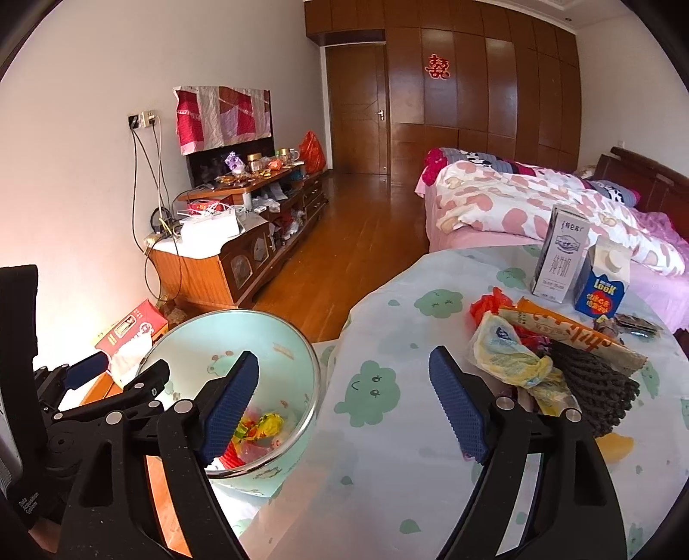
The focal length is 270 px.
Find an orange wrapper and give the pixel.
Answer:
[577,334]

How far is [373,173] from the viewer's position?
374.5 cm

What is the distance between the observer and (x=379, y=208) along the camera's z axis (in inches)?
96.51

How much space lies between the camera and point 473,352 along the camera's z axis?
0.208m

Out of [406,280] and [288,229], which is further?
[288,229]

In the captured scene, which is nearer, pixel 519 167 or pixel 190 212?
pixel 190 212

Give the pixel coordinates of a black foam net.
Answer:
(594, 388)

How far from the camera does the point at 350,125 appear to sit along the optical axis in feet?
11.288

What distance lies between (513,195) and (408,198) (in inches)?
78.30

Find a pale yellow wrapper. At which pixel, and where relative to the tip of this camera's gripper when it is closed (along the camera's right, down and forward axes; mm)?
(508, 358), offset (133, 24, 47)

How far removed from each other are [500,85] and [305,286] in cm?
326.5

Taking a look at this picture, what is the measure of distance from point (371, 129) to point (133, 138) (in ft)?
10.873

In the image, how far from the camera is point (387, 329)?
0.894 ft

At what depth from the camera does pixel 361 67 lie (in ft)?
9.329

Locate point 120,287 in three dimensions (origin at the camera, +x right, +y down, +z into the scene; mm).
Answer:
(-1013, 22, 913)

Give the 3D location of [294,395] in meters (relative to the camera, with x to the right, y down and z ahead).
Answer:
(-0.071, 0.174, 0.381)

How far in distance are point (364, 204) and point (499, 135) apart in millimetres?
2012

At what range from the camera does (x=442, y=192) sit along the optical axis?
42.78 inches

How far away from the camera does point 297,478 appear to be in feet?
0.526

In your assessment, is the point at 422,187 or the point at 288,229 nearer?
the point at 288,229

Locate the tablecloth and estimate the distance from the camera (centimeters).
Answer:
(379,431), 18.0 centimeters

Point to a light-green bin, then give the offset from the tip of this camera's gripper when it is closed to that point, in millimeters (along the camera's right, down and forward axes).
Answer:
(276,332), offset (-82, 26, 195)
